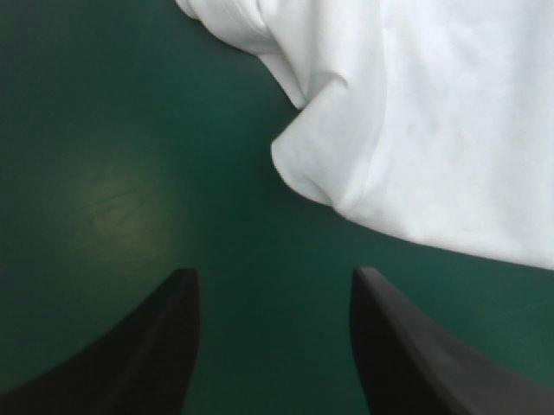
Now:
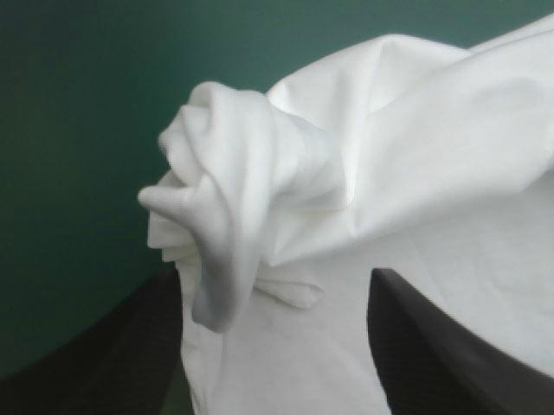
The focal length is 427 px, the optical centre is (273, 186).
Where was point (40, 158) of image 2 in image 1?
out of view
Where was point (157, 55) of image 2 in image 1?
out of view
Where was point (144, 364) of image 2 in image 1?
on the gripper
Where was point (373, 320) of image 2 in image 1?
on the gripper
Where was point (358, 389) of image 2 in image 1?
out of view
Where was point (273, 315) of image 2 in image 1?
out of view
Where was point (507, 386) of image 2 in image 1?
on the gripper
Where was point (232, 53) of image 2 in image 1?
out of view
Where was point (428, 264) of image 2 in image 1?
out of view
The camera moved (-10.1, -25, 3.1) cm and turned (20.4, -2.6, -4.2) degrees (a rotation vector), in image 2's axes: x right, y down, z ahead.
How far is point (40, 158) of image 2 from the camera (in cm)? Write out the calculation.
Match in image 1: out of view, so can't triangulate
Depth by eye ≈ 22.6 cm
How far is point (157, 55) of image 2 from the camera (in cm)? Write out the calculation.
Match in image 1: out of view, so can't triangulate
Depth by eye ≈ 22.7 cm
